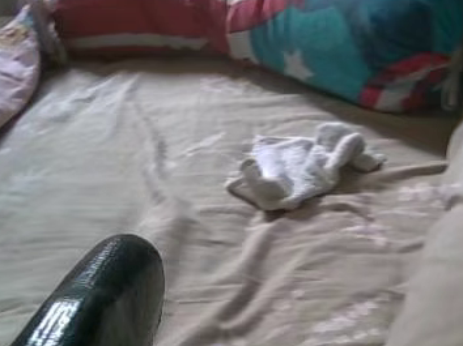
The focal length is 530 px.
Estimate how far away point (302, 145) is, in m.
0.689
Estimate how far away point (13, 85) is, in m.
0.862
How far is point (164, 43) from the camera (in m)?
0.960
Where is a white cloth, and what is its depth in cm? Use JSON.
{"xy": [288, 170], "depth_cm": 63.8}
